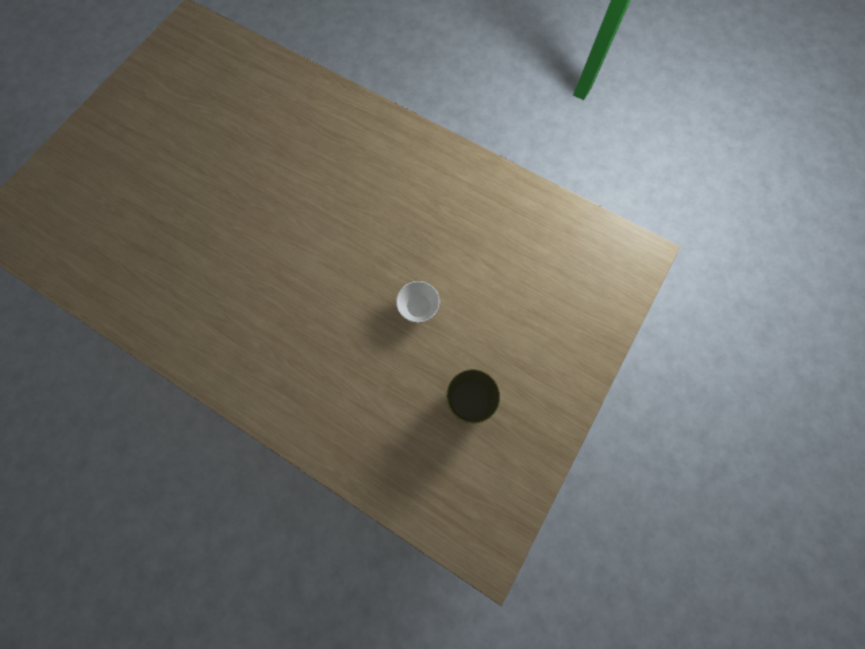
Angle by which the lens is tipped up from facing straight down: 15°
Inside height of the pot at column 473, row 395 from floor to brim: 10 centimetres
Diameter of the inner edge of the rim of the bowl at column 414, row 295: 11 centimetres
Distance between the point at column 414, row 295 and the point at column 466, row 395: 31 centimetres
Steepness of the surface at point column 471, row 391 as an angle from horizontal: 0°
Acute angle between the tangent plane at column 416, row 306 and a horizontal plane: 1°
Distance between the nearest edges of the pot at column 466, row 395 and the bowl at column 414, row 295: 17 centimetres
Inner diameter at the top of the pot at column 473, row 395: 12 centimetres
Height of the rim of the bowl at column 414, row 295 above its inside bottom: 4 centimetres
